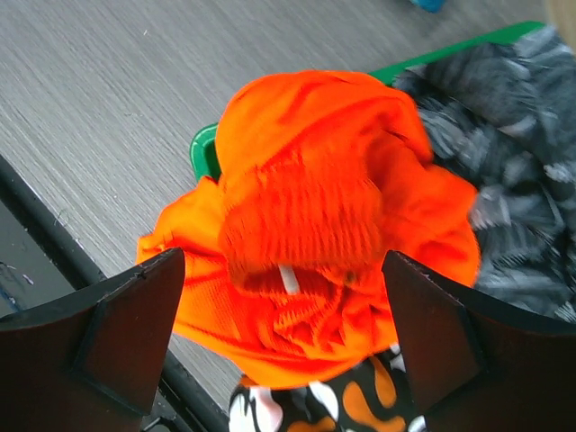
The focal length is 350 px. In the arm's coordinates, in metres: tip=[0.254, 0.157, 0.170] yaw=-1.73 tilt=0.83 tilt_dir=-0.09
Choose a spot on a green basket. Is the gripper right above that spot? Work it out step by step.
Green basket: pixel (202, 150)
Going straight down, the gripper lands at: (282, 258)
Offset right in the picture ~ -0.063 m
Offset up in the picture ~ 0.058 m
Picture right, in the arm's axes = (cos(yaw), sin(yaw)) = (cos(-1.73), sin(-1.73)) = (-0.159, -0.987)
Picture up, in the arm's axes = (-sin(yaw), cos(yaw)) = (0.987, -0.159)
Move = offset right * picture right + offset up * picture up = -0.063 * (-0.159, -0.987) + 0.058 * (0.987, -0.159) = (0.067, 0.053) m
Target = tip + move = (0.254, 0.157) + (0.067, 0.053) = (0.321, 0.210) m
Distance to move = sqrt(0.067**2 + 0.053**2) = 0.085 m
Lined up (within 0.02 m)? 0.085 >= 0.02, so no
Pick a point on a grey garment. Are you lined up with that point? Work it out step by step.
Grey garment: pixel (497, 105)
Going straight down, the gripper lands at: (282, 258)
Offset right in the picture ~ 0.102 m
Offset up in the picture ~ 0.071 m
Picture right, in the arm's axes = (cos(yaw), sin(yaw)) = (cos(-1.73), sin(-1.73)) = (-0.159, -0.987)
Picture up, in the arm's axes = (-sin(yaw), cos(yaw)) = (0.987, -0.159)
Move = offset right * picture right + offset up * picture up = 0.102 * (-0.159, -0.987) + 0.071 * (0.987, -0.159) = (0.054, -0.112) m
Target = tip + move = (0.254, 0.157) + (0.054, -0.112) = (0.308, 0.045) m
Distance to move = sqrt(0.054**2 + (-0.112)**2) = 0.124 m
Lined up (within 0.02 m)? 0.124 >= 0.02, so no
